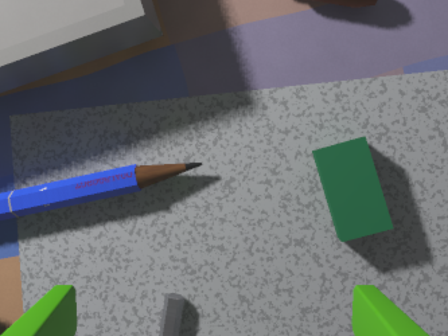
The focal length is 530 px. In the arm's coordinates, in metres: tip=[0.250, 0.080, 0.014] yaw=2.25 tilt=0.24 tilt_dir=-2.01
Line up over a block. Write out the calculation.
Block: at (353, 190)
Spot straight below the gripper: (226, 274)
Error right in the image ≈ 0.048 m
Error up in the image ≈ 0.034 m
Image right, in the arm's axes = (cos(yaw), sin(yaw)) = (cos(2.25), sin(2.25)) = (-0.628, 0.778)
Image up, in the arm's axes = (-sin(yaw), cos(yaw)) = (-0.778, -0.628)
Move = error right × image right + error up × image up = 0.048 × (-0.628, 0.778) + 0.034 × (-0.778, -0.628) = (-0.057, 0.016) m
Target = tip + move = (0.250, 0.080) + (-0.057, 0.016) = (0.193, 0.096) m
Length of the move = √((-0.057)² + 0.016²) = 0.059 m
Lined up already (within 0.02 m)? 0.059 ≥ 0.02, so no
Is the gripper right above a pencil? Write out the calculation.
Pencil: at (31, 201)
Spot straight below the gripper: (226, 274)
Error right in the image ≈ -0.076 m
Error up in the image ≈ 0.030 m
Image right, in the arm's axes = (cos(yaw), sin(yaw)) = (cos(2.25), sin(2.25)) = (-0.628, 0.778)
Image up, in the arm's axes = (-sin(yaw), cos(yaw)) = (-0.778, -0.628)
Move = error right × image right + error up × image up = -0.076 × (-0.628, 0.778) + 0.030 × (-0.778, -0.628) = (0.024, -0.078) m
Target = tip + move = (0.250, 0.080) + (0.024, -0.078) = (0.274, 0.002) m
Length of the move = √(0.024² + (-0.078)²) = 0.082 m
Lined up (within 0.02 m)? 0.082 ≥ 0.02, so no
